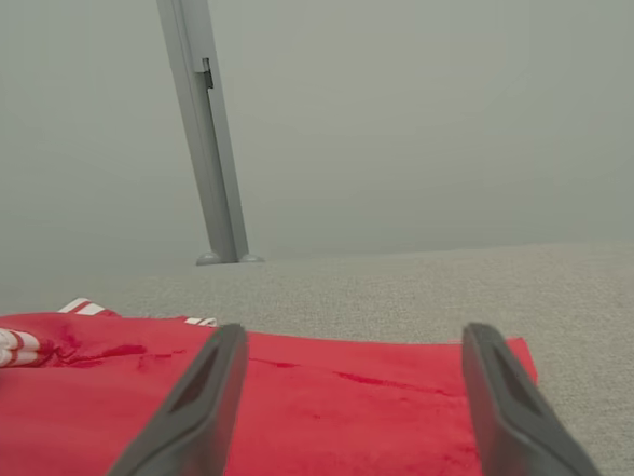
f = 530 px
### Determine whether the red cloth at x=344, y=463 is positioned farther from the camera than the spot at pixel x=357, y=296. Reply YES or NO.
NO

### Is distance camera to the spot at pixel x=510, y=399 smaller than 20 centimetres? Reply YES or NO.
YES

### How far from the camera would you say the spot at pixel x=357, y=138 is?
70.1 centimetres

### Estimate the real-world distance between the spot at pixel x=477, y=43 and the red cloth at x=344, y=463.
57.3 centimetres

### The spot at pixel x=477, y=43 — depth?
64.8 centimetres

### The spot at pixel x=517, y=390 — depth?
8.1 centimetres

